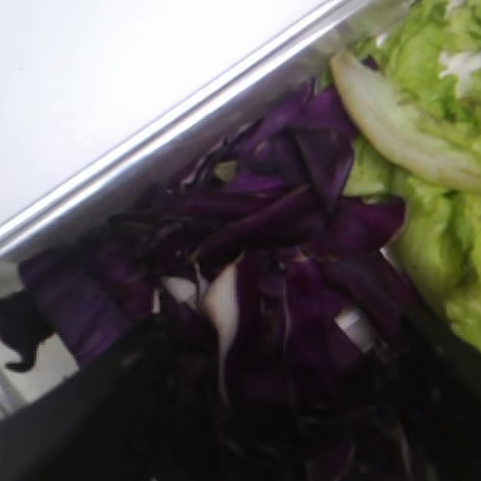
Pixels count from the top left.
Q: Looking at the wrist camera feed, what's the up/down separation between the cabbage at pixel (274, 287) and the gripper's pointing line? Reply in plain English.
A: A correction of 0.6 cm up.
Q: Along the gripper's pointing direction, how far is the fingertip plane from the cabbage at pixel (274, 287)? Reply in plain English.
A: Estimated 1.9 cm.
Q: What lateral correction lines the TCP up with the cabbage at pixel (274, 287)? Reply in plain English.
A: Roughly 0.4 cm left.
